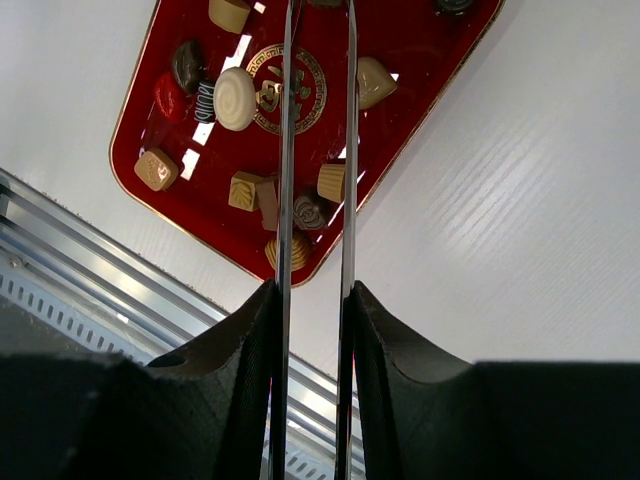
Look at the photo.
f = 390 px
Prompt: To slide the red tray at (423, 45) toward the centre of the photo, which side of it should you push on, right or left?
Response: Right.

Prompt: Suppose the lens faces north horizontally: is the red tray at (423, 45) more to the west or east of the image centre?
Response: East.

